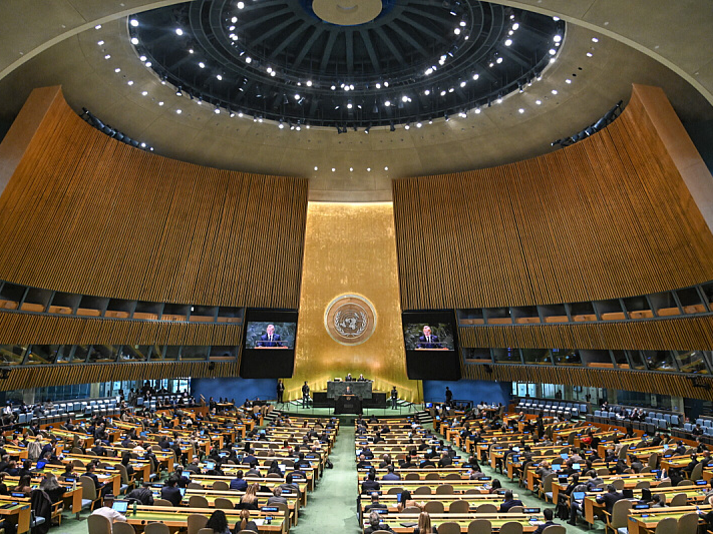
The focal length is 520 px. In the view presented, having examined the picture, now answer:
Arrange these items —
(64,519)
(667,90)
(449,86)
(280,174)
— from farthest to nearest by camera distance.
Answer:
(280,174) > (449,86) > (667,90) > (64,519)

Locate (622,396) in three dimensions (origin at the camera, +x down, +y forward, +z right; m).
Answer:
(5.55, 22.72, 11.39)

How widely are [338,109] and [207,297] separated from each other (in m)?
9.95

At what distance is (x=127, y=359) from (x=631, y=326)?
19.3 meters

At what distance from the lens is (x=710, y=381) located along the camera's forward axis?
15320 millimetres

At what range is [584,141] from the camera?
1848cm

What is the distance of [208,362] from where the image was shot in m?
23.6

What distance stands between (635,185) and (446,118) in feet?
24.2

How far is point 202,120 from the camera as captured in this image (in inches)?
818

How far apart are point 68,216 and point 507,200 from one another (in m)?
16.7

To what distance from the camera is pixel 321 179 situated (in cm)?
2595

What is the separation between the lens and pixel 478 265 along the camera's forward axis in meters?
23.3

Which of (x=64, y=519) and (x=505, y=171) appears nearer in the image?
(x=64, y=519)

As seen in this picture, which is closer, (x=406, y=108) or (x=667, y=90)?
(x=667, y=90)

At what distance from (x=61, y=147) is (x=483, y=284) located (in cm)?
1703

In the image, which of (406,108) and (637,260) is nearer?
(637,260)

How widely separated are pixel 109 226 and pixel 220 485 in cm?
1321

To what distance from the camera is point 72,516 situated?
951 centimetres

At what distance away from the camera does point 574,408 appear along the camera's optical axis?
22.7m

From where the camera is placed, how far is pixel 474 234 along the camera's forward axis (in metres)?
23.4

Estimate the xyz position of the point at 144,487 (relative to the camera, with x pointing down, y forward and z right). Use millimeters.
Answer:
(3653, 8610, -3505)

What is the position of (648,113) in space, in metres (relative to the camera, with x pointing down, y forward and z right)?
(-4.36, 15.09, 8.30)

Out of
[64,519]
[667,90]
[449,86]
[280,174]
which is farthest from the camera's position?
[280,174]
